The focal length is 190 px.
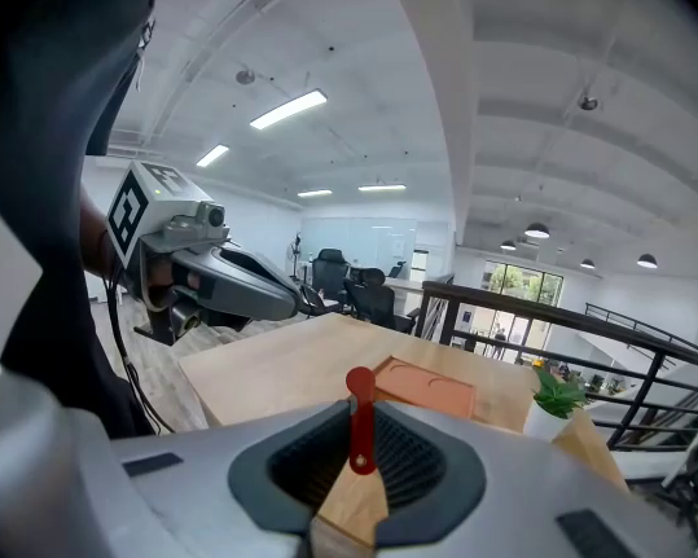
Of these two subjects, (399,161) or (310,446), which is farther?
(399,161)

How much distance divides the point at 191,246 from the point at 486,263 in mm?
7075

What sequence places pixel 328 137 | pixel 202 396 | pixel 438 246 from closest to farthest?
pixel 202 396
pixel 328 137
pixel 438 246

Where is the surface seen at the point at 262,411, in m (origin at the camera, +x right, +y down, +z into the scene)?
(-0.195, 0.284, 0.353)

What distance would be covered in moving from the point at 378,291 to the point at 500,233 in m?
6.17

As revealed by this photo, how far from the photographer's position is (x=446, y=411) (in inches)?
12.43

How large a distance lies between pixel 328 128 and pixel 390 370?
4628 mm

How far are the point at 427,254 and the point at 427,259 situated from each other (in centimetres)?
14.9

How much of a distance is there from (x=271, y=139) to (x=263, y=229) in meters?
2.62

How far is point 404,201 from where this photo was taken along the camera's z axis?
5454 millimetres

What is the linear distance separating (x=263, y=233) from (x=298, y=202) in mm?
1718

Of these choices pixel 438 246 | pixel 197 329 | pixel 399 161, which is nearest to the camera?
pixel 197 329

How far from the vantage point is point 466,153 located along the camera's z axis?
1463 millimetres

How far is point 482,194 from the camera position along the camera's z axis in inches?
181.55

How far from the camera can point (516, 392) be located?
0.45 m

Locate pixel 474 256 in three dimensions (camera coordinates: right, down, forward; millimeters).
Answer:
(4053, -796, 5673)

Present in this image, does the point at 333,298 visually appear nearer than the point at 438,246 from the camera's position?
Yes

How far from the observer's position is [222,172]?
461.6 cm

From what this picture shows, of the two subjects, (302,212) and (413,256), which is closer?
(413,256)

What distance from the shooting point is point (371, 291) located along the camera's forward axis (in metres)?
1.58

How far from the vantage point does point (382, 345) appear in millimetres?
770

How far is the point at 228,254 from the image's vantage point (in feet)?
0.58

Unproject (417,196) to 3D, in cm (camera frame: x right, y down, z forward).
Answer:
(194.4, -242.6, 530.6)
